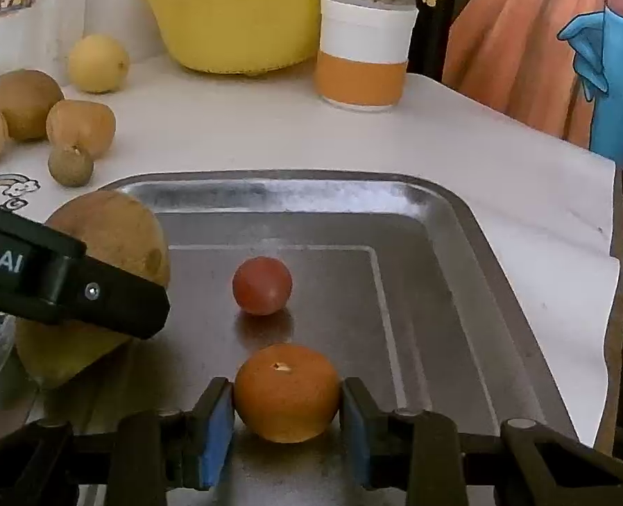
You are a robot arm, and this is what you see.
Estimate the distance from the camera to the point at column 479, row 323. Roughly is fine.
Answer:
Approx. 8 inches.
The point at column 372, row 25 from the point at column 299, row 132, distance? Roughly is fine.
Answer:
Approx. 4 inches.
Can you tell how far the point at column 299, row 132 is from the camera? Roughly is fine.
Answer:
Approx. 15 inches.
At what distance from the camera does the point at column 498, row 327 appear? Roughly is fine.
Answer:
Approx. 8 inches.
What is the distance between the camera and the point at column 372, row 25? Roughly is fine.
Answer:
Approx. 15 inches.
Is the point at column 346, row 332 nearer to the camera than the point at column 57, row 139, or the other way round?
Answer:
The point at column 346, row 332.
